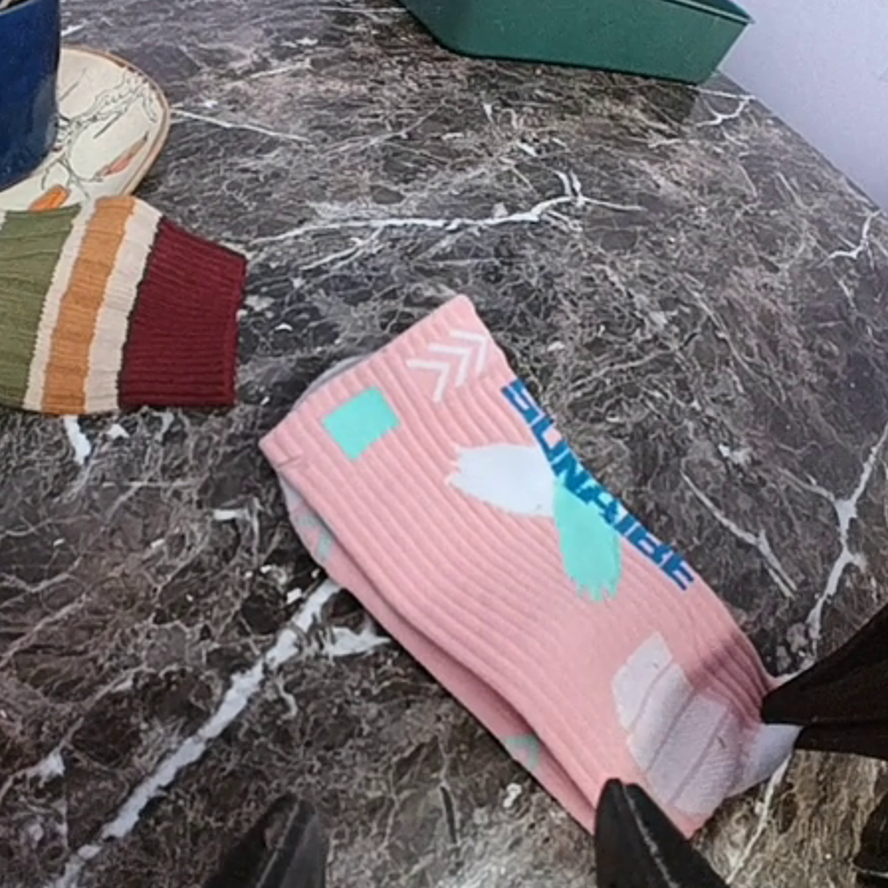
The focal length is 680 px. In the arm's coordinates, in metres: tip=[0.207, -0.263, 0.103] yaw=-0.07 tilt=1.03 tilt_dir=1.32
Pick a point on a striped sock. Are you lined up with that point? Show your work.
Striped sock: pixel (90, 308)
Going straight down, the gripper lands at: (355, 836)
Offset right in the image ≈ -0.107 m
Offset up in the image ≈ 0.154 m
Image right, in the arm's axes = (cos(yaw), sin(yaw)) = (cos(-0.07), sin(-0.07)) = (0.998, -0.070)
Image up, in the arm's axes = (-sin(yaw), cos(yaw)) = (0.070, 0.998)
Move = offset right * image right + offset up * image up = -0.107 * (0.998, -0.070) + 0.154 * (0.070, 0.998) = (-0.096, 0.161) m
New position = tip + move = (0.207, -0.263) + (-0.096, 0.161) = (0.111, -0.102) m
Length of the move = sqrt((-0.096)^2 + 0.161^2) = 0.187 m
Lined up (within 0.02 m)? 0.187 >= 0.02, so no
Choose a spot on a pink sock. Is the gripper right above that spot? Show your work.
Pink sock: pixel (569, 627)
Going straight down, the gripper lands at: (355, 836)
Offset right in the image ≈ 0.059 m
Offset up in the image ≈ 0.061 m
Image right, in the arm's axes = (cos(yaw), sin(yaw)) = (cos(-0.07), sin(-0.07)) = (0.998, -0.070)
Image up, in the arm's axes = (-sin(yaw), cos(yaw)) = (0.070, 0.998)
Move = offset right * image right + offset up * image up = 0.059 * (0.998, -0.070) + 0.061 * (0.070, 0.998) = (0.063, 0.057) m
New position = tip + move = (0.207, -0.263) + (0.063, 0.057) = (0.270, -0.206) m
Length of the move = sqrt(0.063^2 + 0.057^2) = 0.085 m
Lined up (within 0.02 m)? 0.085 >= 0.02, so no
